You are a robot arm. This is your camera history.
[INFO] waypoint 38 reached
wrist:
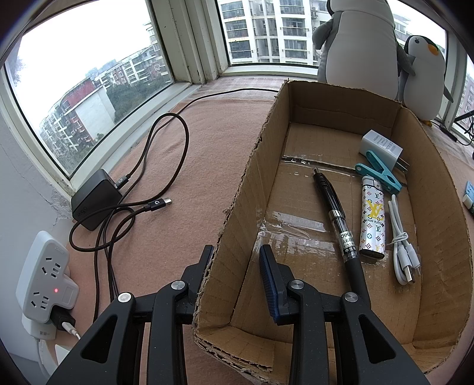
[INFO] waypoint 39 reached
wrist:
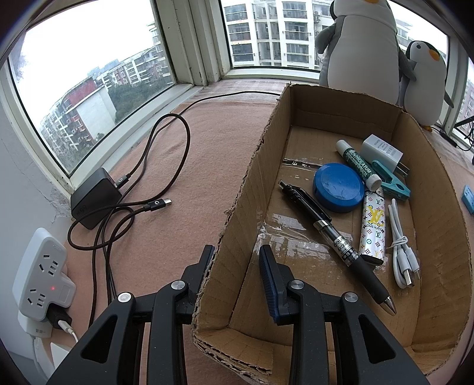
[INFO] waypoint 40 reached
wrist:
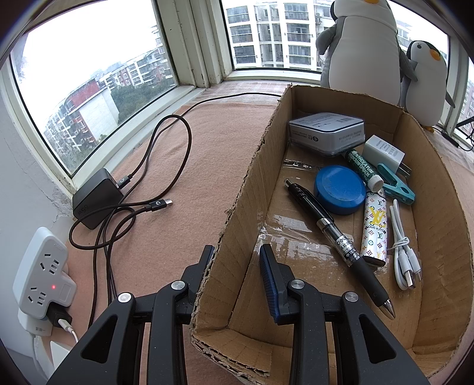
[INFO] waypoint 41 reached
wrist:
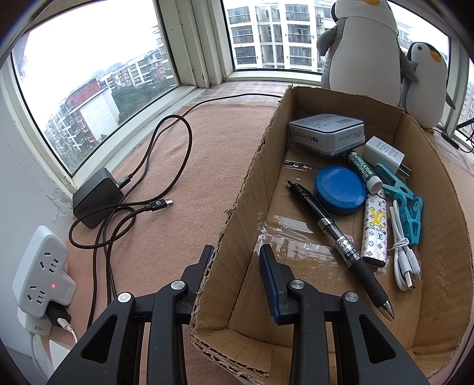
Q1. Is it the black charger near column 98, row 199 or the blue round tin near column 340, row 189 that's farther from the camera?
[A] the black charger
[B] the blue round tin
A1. A

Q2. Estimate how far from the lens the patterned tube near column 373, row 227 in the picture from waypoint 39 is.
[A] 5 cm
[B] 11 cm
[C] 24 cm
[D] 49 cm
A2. B

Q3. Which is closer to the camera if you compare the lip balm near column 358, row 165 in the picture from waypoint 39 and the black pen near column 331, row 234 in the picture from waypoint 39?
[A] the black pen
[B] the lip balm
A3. A

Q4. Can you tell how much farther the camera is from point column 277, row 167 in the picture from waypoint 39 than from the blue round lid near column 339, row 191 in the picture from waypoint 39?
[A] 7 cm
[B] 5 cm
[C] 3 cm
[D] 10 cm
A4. C

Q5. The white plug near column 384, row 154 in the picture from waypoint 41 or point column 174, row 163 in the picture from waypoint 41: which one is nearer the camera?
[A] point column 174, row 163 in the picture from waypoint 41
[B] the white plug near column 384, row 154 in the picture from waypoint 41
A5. B

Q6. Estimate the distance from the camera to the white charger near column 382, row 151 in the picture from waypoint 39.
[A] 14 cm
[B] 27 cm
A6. A

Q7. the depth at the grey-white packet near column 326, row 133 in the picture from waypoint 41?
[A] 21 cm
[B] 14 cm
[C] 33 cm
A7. B

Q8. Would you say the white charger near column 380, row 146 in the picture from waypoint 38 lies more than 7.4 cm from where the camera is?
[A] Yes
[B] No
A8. A

